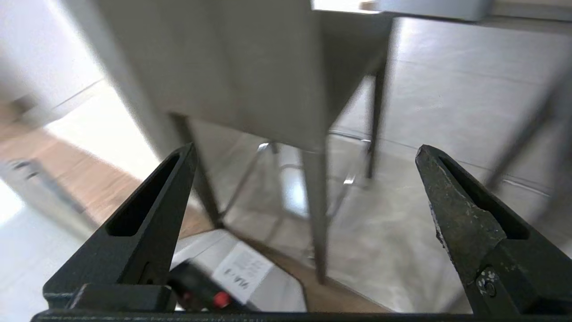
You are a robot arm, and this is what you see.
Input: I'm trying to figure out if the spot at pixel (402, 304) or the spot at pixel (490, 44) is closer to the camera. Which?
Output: Of the spot at pixel (402, 304) and the spot at pixel (490, 44), nearest the camera position is the spot at pixel (402, 304).
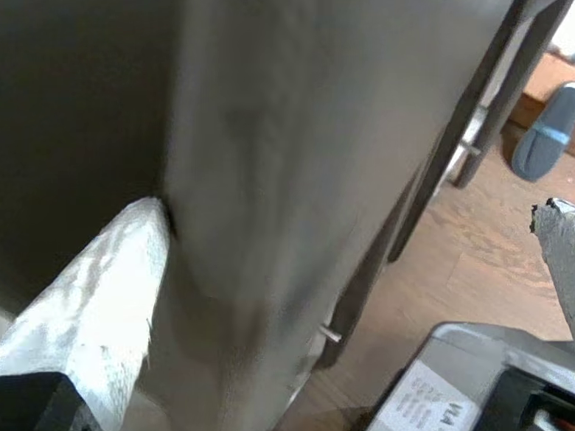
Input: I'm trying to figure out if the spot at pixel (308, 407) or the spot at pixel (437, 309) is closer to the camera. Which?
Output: Of the spot at pixel (308, 407) and the spot at pixel (437, 309), nearest the camera position is the spot at pixel (308, 407).
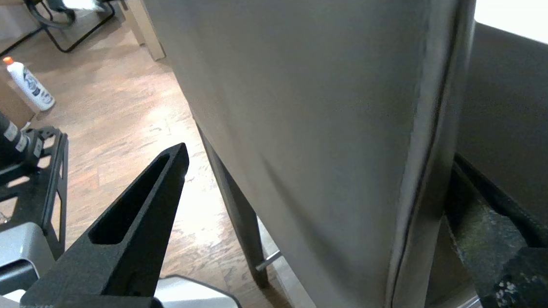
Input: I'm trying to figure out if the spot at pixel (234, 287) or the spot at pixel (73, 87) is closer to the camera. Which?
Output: Of the spot at pixel (234, 287) and the spot at pixel (73, 87), nearest the camera position is the spot at pixel (234, 287).
